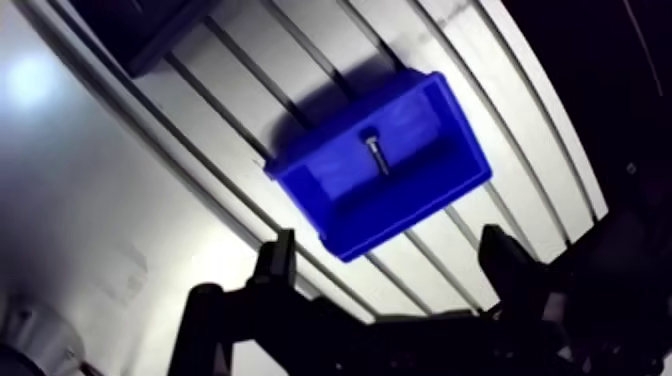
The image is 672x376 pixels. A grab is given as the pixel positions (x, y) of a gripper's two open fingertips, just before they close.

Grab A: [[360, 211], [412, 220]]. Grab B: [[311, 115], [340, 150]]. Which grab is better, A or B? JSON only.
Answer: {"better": "B", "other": "off_balance"}

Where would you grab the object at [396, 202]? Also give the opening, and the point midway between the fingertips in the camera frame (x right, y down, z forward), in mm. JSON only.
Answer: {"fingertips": [[344, 90], [376, 131]], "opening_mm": 44, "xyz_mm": [32, -65, 306]}

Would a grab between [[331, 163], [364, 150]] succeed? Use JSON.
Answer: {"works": false, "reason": "misses"}

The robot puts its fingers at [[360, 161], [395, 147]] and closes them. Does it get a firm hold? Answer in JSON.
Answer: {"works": true}

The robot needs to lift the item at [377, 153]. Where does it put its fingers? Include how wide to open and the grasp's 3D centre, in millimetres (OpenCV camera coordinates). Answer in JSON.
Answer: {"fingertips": [[361, 160], [394, 148]], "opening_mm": 34, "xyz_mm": [54, -36, 363]}

